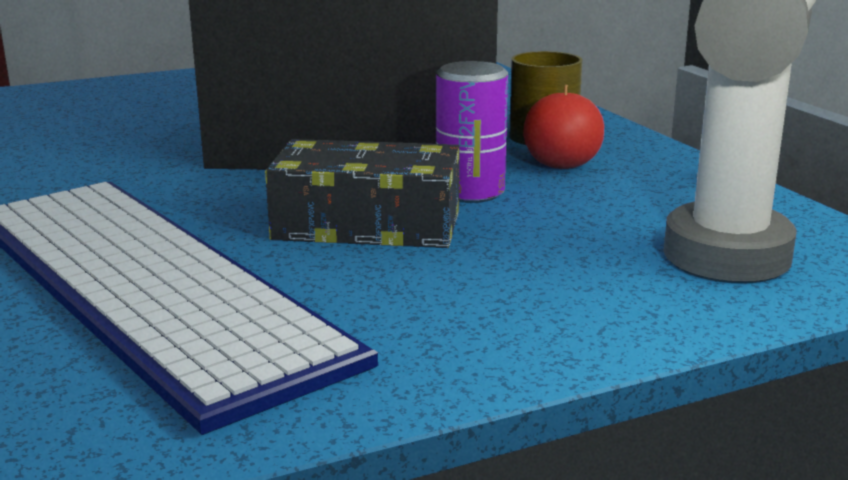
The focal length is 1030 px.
Is the separation between the can seen at (474, 125) and the camera under 50 cm?
[a] Yes [b] No
b
Is the separation between point (402, 193) and the camera under 190 cm?
[a] No [b] Yes
b
Is the separation between the box seen at (364, 193) and the camera under 100 cm?
[a] Yes [b] No
a
Is the separation between the keyboard seen at (177, 306) and the camera under 100 cm?
[a] Yes [b] No
a
Is the separation between point (349, 154) and the camera under 160 cm?
[a] Yes [b] No
a
Is the separation between point (43, 37) and the camera under 270 cm?
[a] No [b] Yes
a
I need to know which of point (758, 395) and point (297, 335) is farther from the camera.
[a] point (297, 335) [b] point (758, 395)
b
